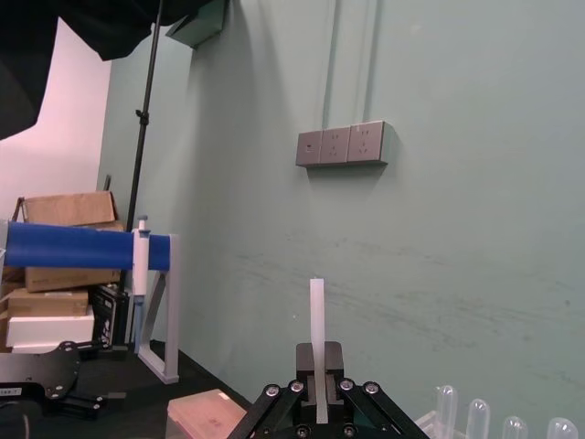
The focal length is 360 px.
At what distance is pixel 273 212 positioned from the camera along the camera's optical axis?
1.054 meters

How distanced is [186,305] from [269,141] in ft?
2.357

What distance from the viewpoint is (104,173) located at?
2347 mm

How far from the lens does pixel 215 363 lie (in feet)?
3.994

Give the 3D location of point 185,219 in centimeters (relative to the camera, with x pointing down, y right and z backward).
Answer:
(-2.2, -44.9, -145.5)

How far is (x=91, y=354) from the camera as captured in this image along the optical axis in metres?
0.449

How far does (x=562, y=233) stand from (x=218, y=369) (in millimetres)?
1040

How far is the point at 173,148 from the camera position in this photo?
1.585 metres

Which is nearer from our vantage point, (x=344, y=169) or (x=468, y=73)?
(x=468, y=73)

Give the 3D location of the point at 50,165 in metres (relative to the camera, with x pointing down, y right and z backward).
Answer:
(-0.375, -1.550, -2.253)

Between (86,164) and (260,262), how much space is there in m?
1.915

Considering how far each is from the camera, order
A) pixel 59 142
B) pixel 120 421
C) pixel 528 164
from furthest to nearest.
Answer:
pixel 59 142
pixel 528 164
pixel 120 421

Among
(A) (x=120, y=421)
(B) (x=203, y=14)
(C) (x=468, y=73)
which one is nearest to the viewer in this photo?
(A) (x=120, y=421)

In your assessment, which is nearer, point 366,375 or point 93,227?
point 366,375

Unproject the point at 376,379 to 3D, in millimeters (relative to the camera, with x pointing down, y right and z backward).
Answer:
(329, 171, -767)

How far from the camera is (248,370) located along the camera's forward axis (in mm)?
1086

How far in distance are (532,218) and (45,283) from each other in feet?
6.202

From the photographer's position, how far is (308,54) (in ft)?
3.284

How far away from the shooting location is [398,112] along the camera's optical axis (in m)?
0.779

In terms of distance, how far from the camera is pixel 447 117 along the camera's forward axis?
70.1 cm

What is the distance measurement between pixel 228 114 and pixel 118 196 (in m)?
1.200

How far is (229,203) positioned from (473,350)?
0.856m

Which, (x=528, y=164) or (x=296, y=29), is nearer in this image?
(x=528, y=164)
